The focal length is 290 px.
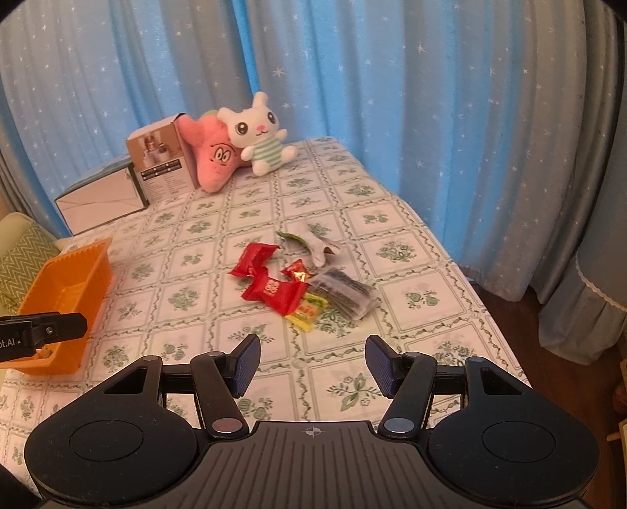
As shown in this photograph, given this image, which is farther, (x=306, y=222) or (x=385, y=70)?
(x=385, y=70)

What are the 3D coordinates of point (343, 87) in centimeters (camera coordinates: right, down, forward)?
(9.2, -54.2, 74.3)

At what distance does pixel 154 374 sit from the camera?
0.073 m

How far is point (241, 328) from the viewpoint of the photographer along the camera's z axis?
13.39 inches

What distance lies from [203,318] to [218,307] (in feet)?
0.085

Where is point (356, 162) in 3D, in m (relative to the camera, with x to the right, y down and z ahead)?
(0.097, -0.242, 0.622)

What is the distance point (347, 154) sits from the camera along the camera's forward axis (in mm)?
665

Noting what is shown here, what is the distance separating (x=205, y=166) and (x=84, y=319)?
527mm

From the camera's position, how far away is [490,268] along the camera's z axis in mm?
1151

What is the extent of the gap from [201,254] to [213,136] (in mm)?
327

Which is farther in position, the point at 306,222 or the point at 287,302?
the point at 306,222

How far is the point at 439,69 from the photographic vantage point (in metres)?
0.620

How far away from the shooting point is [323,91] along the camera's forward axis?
733mm

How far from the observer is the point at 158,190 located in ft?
2.110

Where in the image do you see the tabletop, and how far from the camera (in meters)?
[412, 234], 0.419 meters

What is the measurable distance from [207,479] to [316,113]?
2.886ft

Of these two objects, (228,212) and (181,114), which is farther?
(181,114)

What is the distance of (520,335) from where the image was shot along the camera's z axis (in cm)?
103.4
